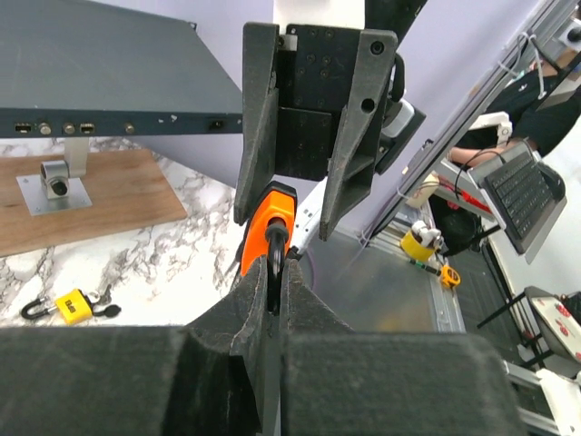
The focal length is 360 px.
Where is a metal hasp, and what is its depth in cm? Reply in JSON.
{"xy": [55, 190], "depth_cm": 62.9}
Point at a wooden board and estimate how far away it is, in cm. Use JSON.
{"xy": [132, 195], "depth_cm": 74.0}
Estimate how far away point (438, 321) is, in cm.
88.9
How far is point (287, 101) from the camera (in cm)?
24.0
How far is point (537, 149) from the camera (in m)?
1.33
